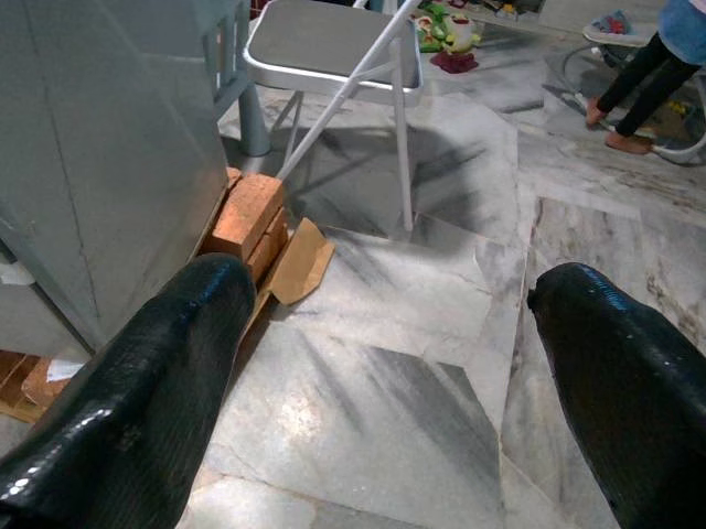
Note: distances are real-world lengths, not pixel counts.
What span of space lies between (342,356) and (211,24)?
2.297ft

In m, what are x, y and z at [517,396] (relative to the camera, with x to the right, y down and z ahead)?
(0.343, 0.286, 0.929)

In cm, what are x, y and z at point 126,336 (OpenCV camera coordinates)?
(-3.3, 1.1, 6.5)

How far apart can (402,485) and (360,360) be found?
24.8 centimetres

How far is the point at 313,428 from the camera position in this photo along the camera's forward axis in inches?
33.41

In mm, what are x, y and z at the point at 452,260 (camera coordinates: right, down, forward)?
(251, 3, 1130)

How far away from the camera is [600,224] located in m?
1.273

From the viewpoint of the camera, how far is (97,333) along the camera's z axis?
1.907 feet

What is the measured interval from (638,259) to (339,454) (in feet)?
3.130

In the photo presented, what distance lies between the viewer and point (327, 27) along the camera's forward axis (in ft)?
3.305

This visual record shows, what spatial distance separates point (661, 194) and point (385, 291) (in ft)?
3.237

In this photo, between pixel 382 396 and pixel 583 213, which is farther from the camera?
pixel 583 213

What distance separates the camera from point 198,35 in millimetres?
704

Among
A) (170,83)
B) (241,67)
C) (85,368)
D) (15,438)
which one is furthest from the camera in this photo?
(241,67)

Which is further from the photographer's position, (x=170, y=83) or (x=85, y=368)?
(x=170, y=83)

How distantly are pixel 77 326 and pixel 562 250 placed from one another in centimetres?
111.1

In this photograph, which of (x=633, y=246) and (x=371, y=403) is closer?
(x=371, y=403)

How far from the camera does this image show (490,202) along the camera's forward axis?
1284 millimetres

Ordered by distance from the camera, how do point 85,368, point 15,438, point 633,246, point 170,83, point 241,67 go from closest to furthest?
point 85,368, point 170,83, point 15,438, point 241,67, point 633,246

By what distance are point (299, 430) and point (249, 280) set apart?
81.2 centimetres

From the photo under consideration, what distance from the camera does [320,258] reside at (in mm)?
1074

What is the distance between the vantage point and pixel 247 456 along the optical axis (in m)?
0.807

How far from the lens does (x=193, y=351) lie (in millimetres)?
70
